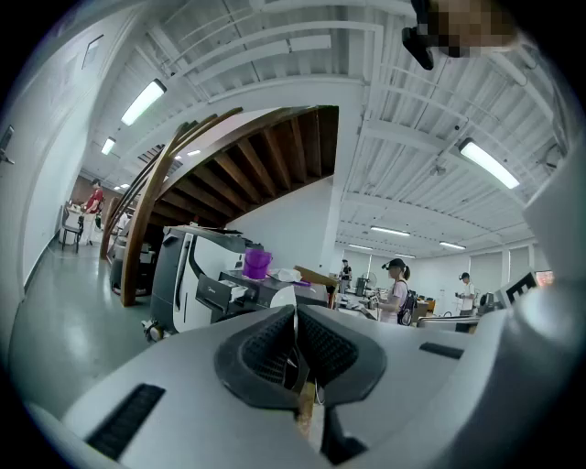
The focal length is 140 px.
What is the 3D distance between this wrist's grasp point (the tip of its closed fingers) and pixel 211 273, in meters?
0.984

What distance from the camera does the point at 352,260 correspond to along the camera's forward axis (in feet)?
17.965

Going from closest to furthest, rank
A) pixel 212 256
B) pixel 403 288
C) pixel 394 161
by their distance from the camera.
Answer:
pixel 212 256 < pixel 403 288 < pixel 394 161

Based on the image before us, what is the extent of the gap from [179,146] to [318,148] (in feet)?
5.554

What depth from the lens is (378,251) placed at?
4.697 metres

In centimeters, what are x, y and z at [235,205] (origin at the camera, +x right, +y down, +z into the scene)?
(-89.3, -49.3, 207.2)

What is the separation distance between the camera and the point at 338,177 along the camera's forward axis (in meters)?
2.006

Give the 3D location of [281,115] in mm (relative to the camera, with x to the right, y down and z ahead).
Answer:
(-99, -1128, 1043)

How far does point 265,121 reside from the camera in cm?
106.1

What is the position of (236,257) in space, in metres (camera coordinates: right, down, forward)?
(-0.455, 0.175, 1.083)

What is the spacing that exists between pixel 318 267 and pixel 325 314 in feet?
6.556

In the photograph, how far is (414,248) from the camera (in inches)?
159.74

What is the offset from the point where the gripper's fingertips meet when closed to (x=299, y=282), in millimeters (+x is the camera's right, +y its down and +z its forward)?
(46, 270, 831)

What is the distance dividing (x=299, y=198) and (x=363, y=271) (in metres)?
4.541

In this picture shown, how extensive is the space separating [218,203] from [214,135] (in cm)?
98.6

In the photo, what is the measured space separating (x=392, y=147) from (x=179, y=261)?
2602mm

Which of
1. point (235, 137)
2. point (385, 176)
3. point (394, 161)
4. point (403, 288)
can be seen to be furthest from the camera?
point (385, 176)

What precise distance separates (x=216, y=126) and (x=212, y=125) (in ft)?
0.165

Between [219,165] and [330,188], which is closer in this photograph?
[219,165]

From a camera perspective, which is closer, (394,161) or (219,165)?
(219,165)

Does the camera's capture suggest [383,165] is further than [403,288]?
Yes

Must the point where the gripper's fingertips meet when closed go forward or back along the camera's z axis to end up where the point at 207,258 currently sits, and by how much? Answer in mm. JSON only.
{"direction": "forward", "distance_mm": 776}

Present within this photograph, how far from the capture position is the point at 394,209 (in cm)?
257.0

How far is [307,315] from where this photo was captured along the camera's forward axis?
0.095m

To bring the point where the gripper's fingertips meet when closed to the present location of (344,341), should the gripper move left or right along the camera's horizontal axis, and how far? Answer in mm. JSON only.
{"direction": "right", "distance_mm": 19}

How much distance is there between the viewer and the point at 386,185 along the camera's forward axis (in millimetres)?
2150

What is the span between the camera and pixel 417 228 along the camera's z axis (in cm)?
313.4
